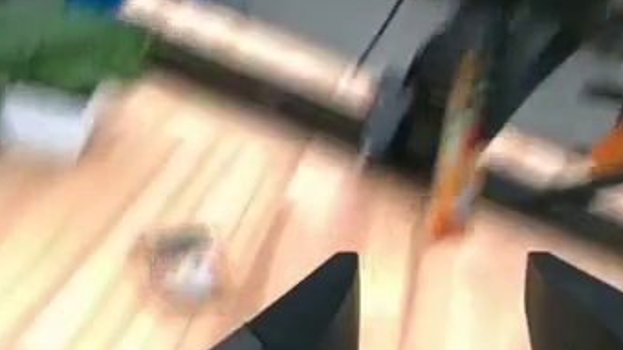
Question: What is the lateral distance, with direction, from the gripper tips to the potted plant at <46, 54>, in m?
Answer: 0.267 m to the left.

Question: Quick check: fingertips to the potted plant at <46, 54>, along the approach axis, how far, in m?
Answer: 0.344 m.

